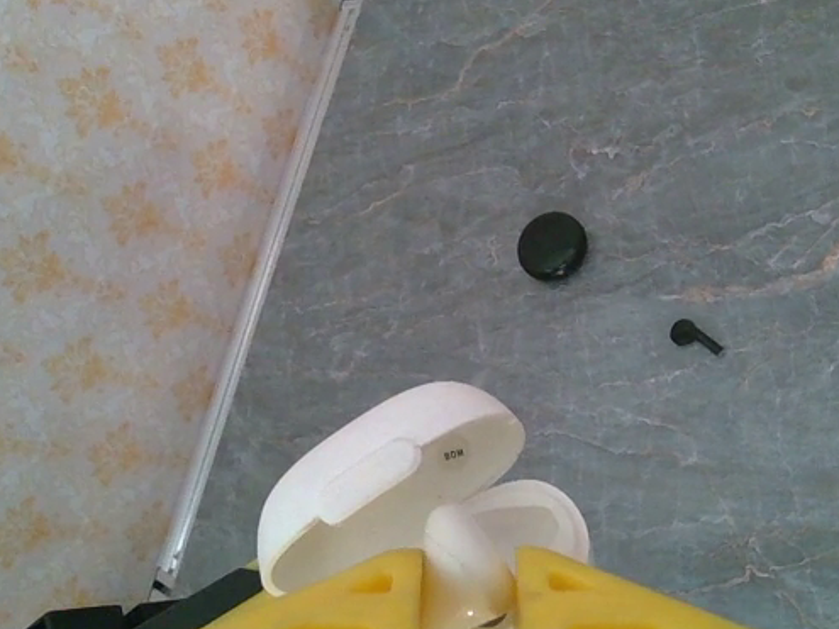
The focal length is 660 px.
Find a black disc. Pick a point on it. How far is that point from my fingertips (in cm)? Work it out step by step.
Where the fingertips would meet: at (473, 579), depth ≈ 9.3 cm
Black disc: at (553, 243), depth ≈ 45.1 cm
Forward = object depth - fingertip depth = 45.1 - 9.3 = 35.8 cm
Right of the fingertips ≈ 5.5 cm
Down from the fingertips ≈ -9.4 cm
Straight-line distance = √(forward² + right² + down²) = √(35.8² + 5.5² + (-9.4)²) = 37.4 cm
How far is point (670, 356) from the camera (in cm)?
41.2
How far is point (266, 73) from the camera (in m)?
0.672
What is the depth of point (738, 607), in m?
0.361
